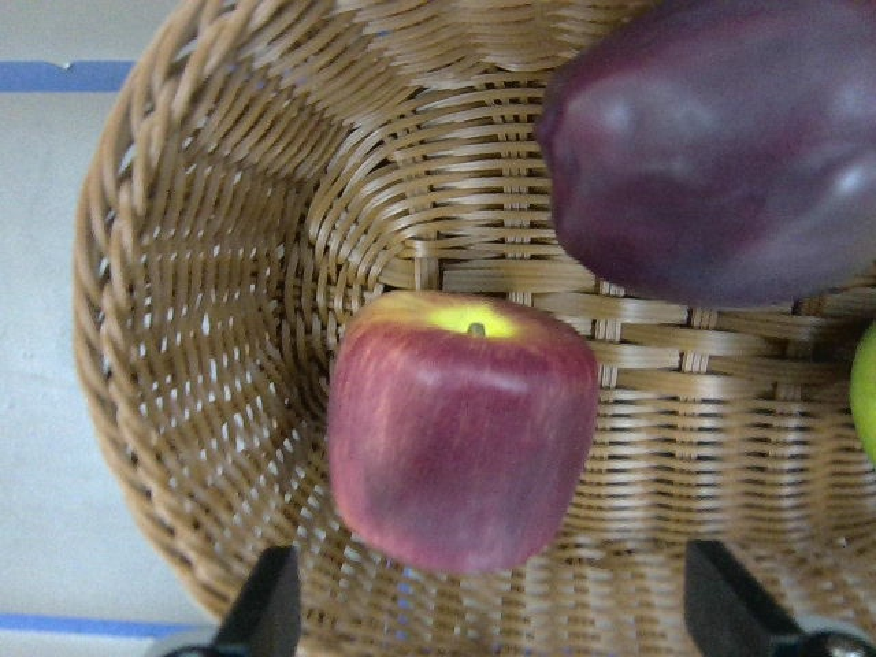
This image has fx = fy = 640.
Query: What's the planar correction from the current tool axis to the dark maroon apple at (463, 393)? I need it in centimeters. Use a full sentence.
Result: To point right at the dark maroon apple at (463, 393), I need to shift 0.6cm to the left and 4.3cm up.
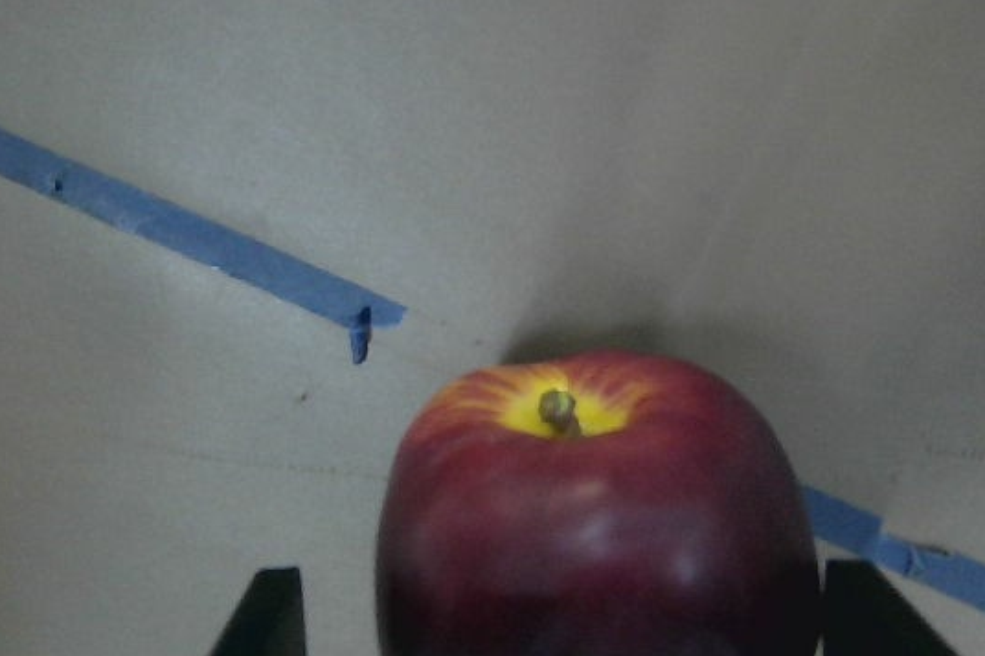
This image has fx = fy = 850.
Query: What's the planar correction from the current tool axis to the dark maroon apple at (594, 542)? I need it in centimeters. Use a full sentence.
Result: To point right at the dark maroon apple at (594, 542), I need to shift 0.3cm to the right and 2.2cm up.
